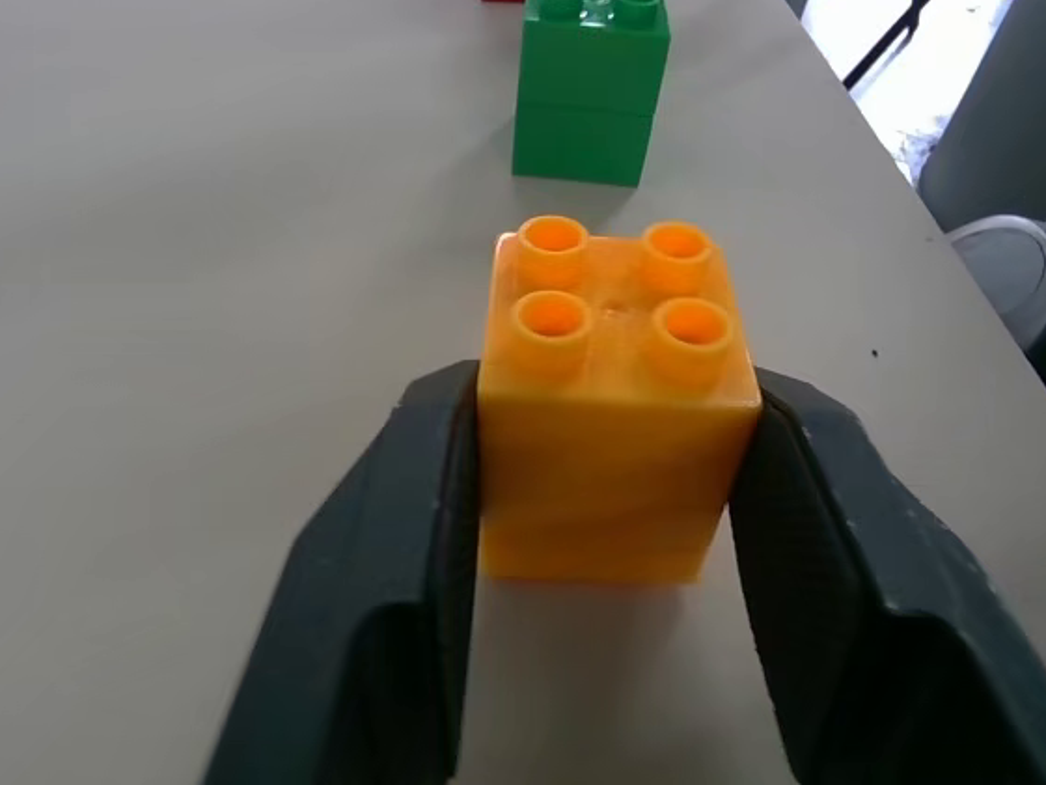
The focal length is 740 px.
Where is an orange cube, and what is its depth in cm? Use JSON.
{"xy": [619, 401], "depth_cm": 8.3}
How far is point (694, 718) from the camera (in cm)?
9.0
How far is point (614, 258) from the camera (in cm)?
10.3
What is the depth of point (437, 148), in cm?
18.4
